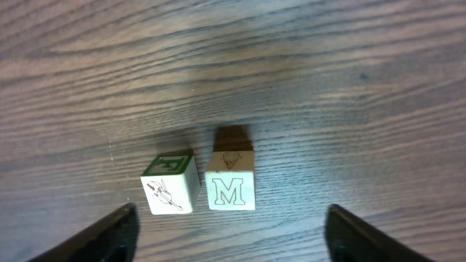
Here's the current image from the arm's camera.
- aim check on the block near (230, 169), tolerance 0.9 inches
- yes
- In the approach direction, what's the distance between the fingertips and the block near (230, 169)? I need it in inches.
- Approx. 2.0 inches.
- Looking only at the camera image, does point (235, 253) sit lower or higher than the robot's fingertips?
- Lower.
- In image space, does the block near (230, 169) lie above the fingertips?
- Yes.
